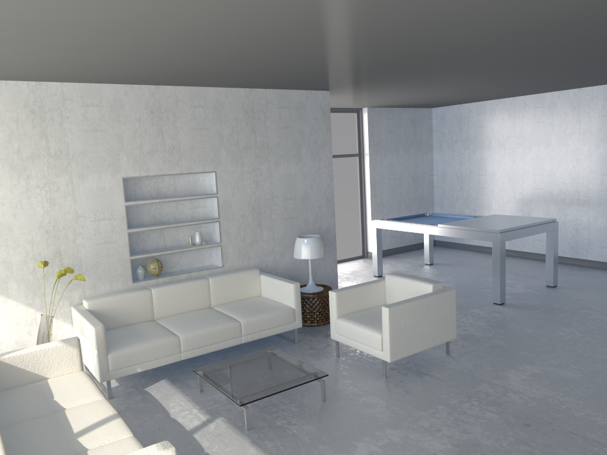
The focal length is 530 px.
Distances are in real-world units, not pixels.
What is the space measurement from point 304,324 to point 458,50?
3.06 meters

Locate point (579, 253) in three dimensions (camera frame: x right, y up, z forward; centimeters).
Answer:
(394, -37, 751)

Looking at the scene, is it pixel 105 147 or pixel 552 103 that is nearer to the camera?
pixel 105 147

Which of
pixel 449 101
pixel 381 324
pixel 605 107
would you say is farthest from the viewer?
pixel 449 101

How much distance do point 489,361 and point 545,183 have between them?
4.35 meters

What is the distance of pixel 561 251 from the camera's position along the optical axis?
7732mm

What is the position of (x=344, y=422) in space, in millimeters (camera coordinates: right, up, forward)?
(272, -1304, 3520)

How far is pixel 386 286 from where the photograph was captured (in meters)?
4.86

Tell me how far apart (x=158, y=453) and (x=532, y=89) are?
6668 millimetres

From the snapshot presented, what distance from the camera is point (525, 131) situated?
7964mm

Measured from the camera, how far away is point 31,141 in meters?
4.33

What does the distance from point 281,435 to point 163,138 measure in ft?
9.62

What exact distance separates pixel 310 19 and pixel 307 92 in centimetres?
307

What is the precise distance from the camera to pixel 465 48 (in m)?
3.88

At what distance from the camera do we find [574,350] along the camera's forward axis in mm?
4520

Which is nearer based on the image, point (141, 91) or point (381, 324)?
point (381, 324)

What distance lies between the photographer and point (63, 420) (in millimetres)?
2954

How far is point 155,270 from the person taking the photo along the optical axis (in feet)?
16.6

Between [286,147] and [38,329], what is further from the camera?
[286,147]

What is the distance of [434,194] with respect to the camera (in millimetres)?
9581

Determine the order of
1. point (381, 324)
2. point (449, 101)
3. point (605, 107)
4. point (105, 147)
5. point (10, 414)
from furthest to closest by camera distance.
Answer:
point (449, 101) → point (605, 107) → point (105, 147) → point (381, 324) → point (10, 414)

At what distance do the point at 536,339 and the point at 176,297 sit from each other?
333cm

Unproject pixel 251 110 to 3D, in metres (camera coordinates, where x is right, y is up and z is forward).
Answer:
(-0.54, 1.22, 5.47)
